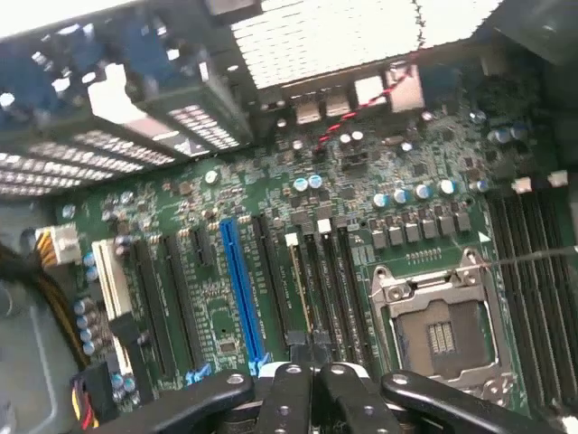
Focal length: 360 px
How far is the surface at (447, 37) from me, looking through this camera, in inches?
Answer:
6.9 inches
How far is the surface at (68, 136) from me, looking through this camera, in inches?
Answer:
5.4 inches
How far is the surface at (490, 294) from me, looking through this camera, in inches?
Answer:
8.6 inches
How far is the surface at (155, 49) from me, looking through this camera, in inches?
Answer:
4.4 inches
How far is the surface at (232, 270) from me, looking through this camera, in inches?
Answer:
8.7 inches
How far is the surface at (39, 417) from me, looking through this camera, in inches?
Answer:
7.9 inches
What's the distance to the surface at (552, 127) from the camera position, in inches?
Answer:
8.4 inches
